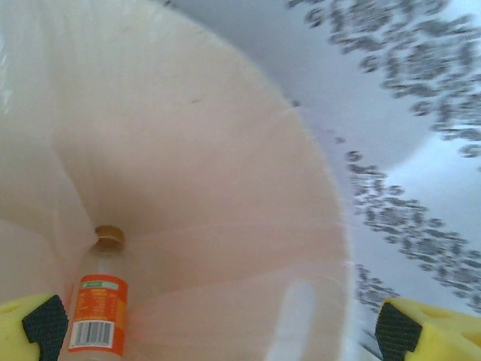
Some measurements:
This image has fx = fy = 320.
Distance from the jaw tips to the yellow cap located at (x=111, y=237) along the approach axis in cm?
21.5 centimeters
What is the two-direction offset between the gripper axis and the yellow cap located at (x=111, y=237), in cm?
Left: 11.6 centimeters and down: 11.7 centimeters
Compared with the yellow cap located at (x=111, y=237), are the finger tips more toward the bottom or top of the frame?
Bottom
